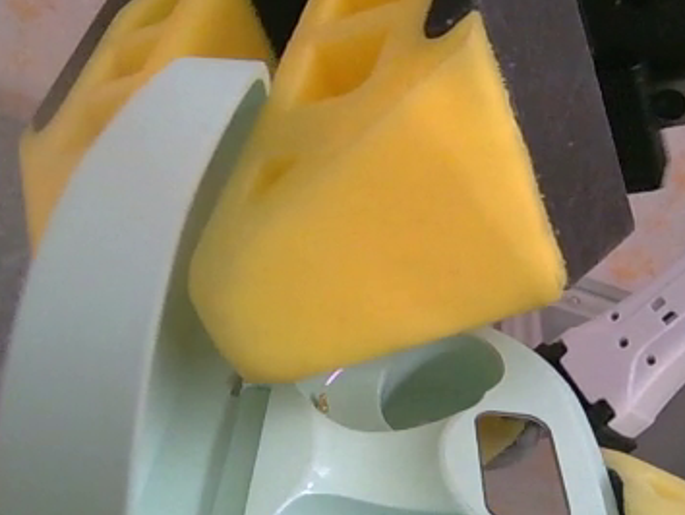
the raised lid at (99, 403) observed depth: 6.0 centimetres
the point at (418, 467) observed depth: 7.4 centimetres
the point at (444, 473) observed depth: 7.3 centimetres
the point at (215, 30) observed depth: 10.9 centimetres
the point at (610, 115) observed depth: 12.7 centimetres
the point at (28, 252) observed depth: 60.8 centimetres
front-most of the point at (273, 248), the point at (641, 384): the point at (273, 248)
point-to-point distance the point at (418, 467)–the raised lid at (99, 403): 3.1 centimetres
